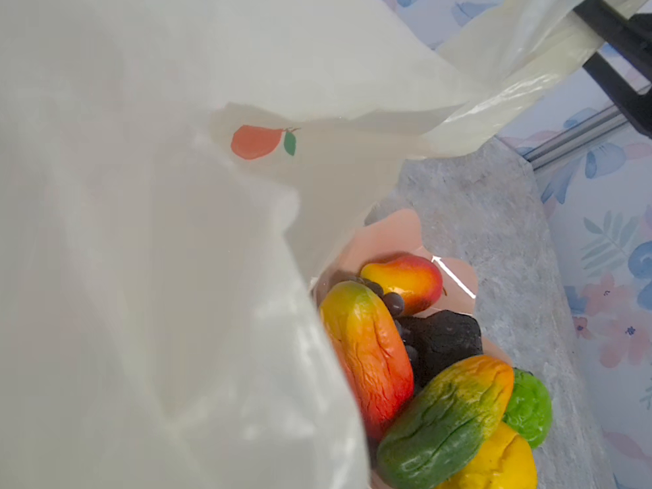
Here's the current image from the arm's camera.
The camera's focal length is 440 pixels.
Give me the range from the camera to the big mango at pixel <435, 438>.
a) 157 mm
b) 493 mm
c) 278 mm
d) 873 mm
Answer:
c)
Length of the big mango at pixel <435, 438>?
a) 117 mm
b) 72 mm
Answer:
a)
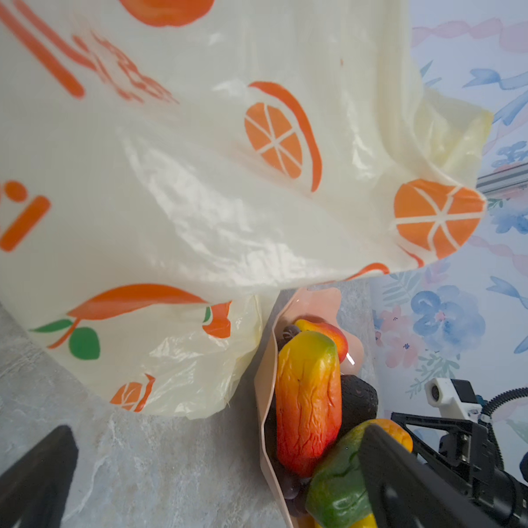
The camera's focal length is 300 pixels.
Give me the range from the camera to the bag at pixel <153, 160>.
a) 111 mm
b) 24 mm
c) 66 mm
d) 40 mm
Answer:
c)
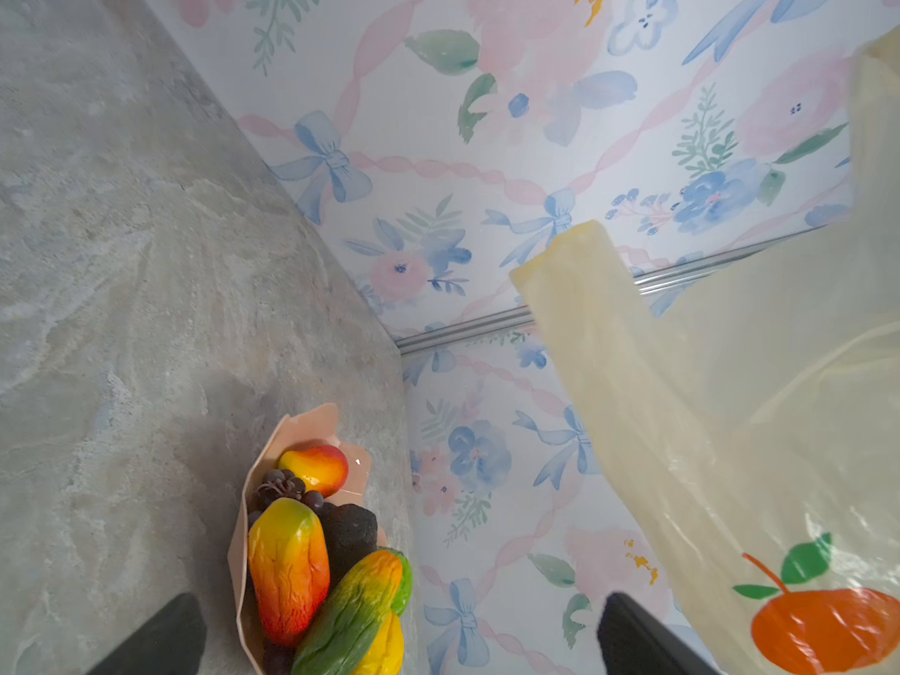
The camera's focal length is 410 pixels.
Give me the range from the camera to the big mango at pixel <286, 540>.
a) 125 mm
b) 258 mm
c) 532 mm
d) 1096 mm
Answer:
b)
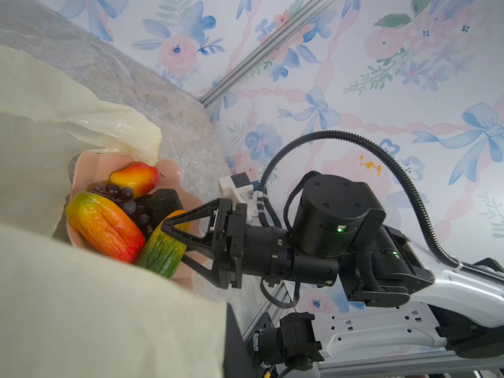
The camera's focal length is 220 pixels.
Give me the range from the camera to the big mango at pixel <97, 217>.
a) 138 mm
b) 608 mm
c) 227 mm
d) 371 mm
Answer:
c)
